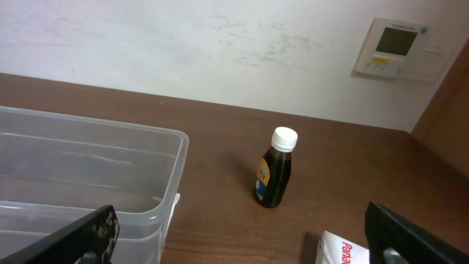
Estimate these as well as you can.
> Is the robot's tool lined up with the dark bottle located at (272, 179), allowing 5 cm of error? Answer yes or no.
no
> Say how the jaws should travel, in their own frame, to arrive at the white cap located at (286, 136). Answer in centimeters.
right 6.5, down 5.6, forward 19.4
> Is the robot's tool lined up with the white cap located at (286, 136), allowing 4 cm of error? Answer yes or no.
no
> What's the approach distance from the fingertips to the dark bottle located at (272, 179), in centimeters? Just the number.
18.7
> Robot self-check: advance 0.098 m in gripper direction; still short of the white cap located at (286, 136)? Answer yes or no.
yes
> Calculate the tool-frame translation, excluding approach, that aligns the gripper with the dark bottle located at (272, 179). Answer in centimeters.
right 5.2, down 11.6
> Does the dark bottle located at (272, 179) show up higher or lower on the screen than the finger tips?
higher
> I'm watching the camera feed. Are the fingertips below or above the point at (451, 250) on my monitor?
above
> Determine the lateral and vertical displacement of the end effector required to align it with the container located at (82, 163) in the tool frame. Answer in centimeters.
left 18.9, down 8.9
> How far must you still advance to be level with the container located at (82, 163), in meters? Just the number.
0.179
